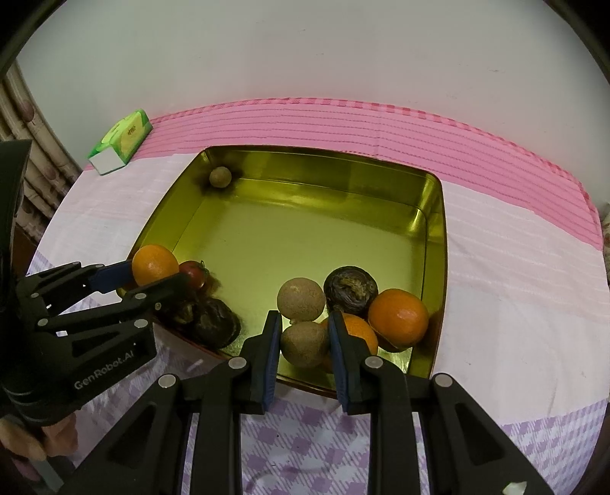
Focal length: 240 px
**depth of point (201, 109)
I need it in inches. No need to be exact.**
Approx. 15in.

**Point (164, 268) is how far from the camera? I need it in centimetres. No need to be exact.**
Approx. 14cm.

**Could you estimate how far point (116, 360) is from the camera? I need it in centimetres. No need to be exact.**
Approx. 7cm.

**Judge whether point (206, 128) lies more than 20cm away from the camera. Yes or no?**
Yes.

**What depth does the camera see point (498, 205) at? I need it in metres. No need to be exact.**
Approx. 0.20m.

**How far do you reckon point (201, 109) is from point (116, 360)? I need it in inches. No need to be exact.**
Approx. 19in.

